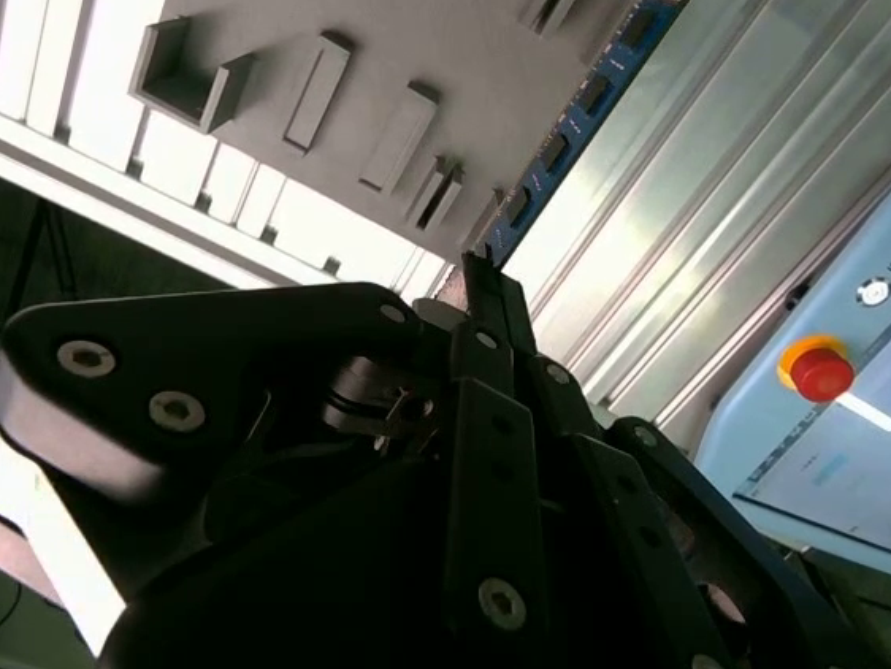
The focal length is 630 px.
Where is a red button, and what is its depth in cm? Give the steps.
Location: (823, 376)
Opposite edges: (807, 353), (837, 396)
Apparent size = √((837 − 807)² + (396 − 353)²) = 52 px
Physical size ≈ 2.8 cm
Depth = focal length × physical size ÷ apparent size = 630 × 2.8 ÷ 52 = 33.9 cm
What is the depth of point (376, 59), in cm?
30.4
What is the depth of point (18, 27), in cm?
30.8
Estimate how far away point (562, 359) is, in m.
0.399
